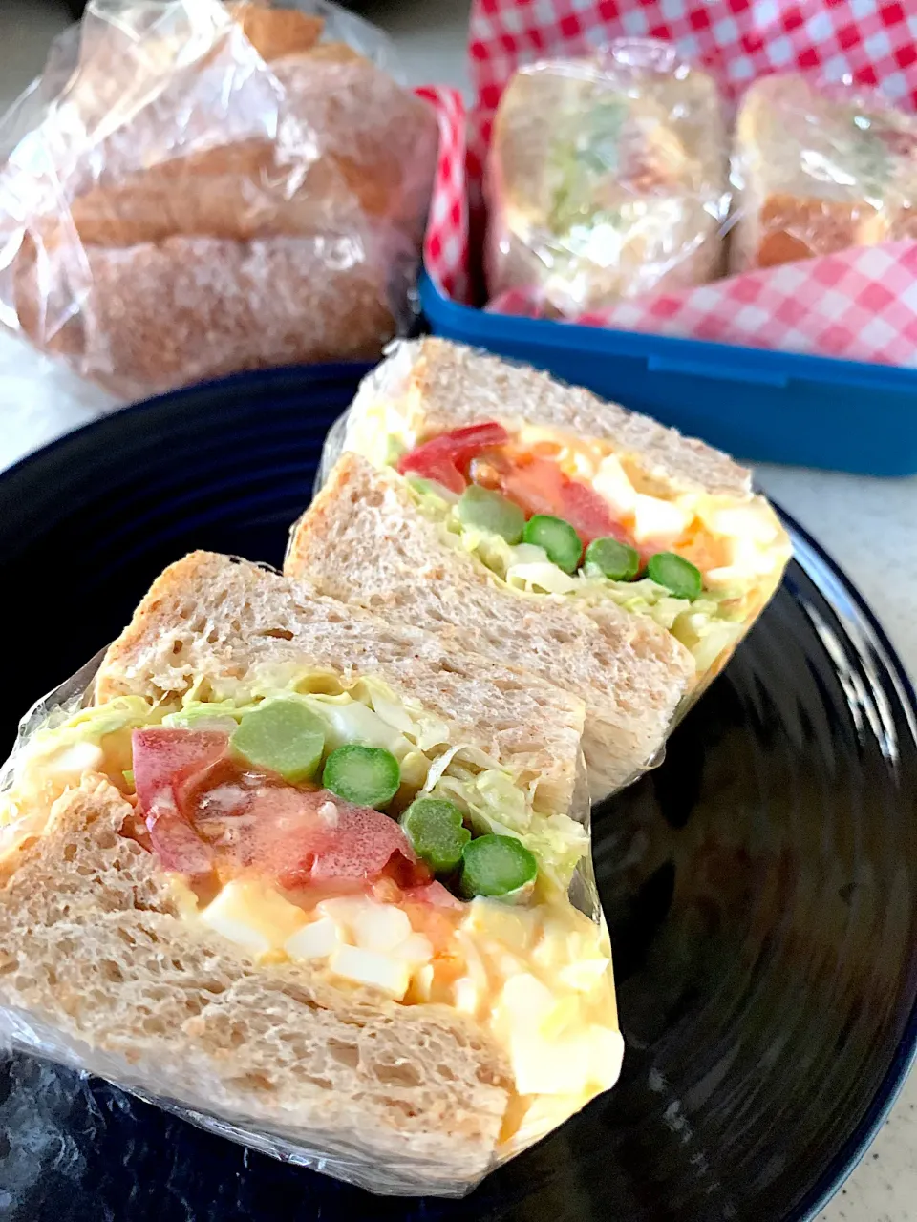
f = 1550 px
* **farther one between the red tomato wedge at (258, 817) and the sandwich at (545, 537):** the sandwich
* **distance between the chopped boiled egg at (555, 1042) and the sandwich at (545, 537):** 5.0 inches
* **distance the whole wheat bread slice at (341, 642) to the spot at (351, 480):** 2.2 inches
* **farther one between the whole wheat bread slice at (341, 642) and the chopped boiled egg at (555, 1042):** the whole wheat bread slice
* **line length the red tomato wedge at (258, 817) to the spot at (277, 130):** 9.2 inches
* **the spot at (217, 305) depth (from camera):** 17.3 inches
* **depth of the spot at (467, 877):** 11.6 inches
